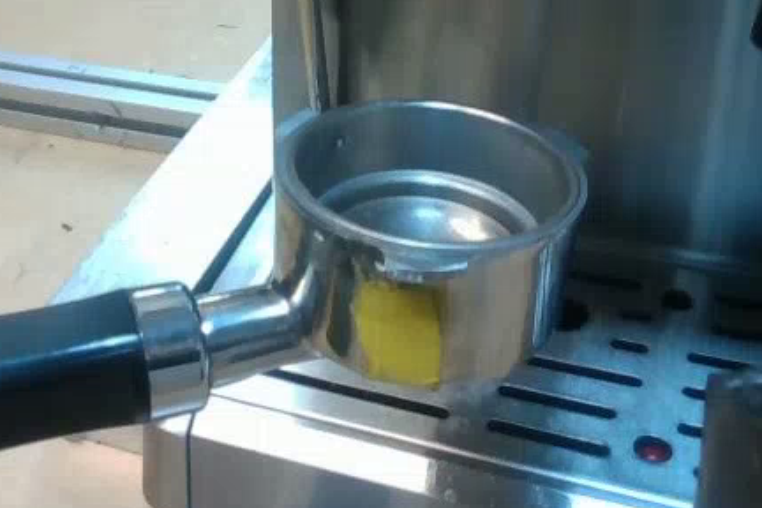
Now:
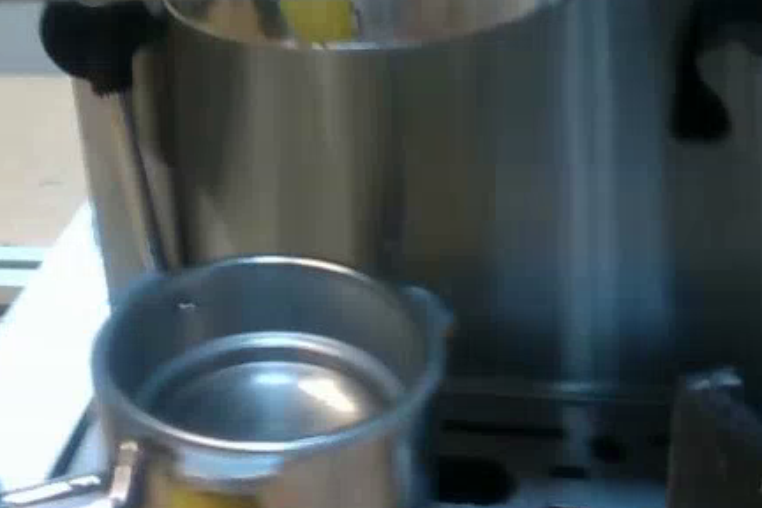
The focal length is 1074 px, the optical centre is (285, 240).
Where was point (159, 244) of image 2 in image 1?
[325, 88]
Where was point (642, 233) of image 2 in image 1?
[736, 126]
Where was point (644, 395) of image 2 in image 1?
[716, 265]
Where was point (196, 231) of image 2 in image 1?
[356, 81]
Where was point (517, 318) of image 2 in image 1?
[617, 186]
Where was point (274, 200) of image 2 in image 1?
[424, 62]
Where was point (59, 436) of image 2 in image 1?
[224, 234]
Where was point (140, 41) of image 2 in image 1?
out of view
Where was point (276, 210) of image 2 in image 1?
[425, 71]
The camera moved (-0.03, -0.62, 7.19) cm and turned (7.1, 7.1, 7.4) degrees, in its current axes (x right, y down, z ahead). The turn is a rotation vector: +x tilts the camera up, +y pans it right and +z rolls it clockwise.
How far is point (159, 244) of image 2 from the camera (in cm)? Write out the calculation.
Same point in image 1: (325, 88)
Lens distortion: small
Without the rotation = (325, 88) rotated by (-7.1, -7.1, -7.4) degrees = (181, 226)
Disparity in x = 181 - 159 = 22 px
Pixels from centre = 181 - 285 = -104 px
Depth = (focal length × move right - pixels from centre × move ahead) / disparity = (1074 × (-0.03) - (-104) × 7.19) / 22 = (-32.22 - (-747.76)) / 22 = 715.54 / 22 = 32.5 cm
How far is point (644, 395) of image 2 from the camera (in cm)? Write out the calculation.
Same point in image 1: (716, 265)
Lens distortion: small
Without the rotation = (716, 265) rotated by (-7.1, -7.1, -7.4) degrees = (579, 349)
Disparity in x = 579 - 644 = -65 px
Pixels from centre = 579 - 285 = 294 px
Depth = (focal length × move right - pixels from centre × move ahead) / disparity = (1074 × (-0.03) - 294 × 7.19) / (-65) = (-32.22 - 2113.86) / (-65) = -2146.08 / (-65) = 33.0 cm
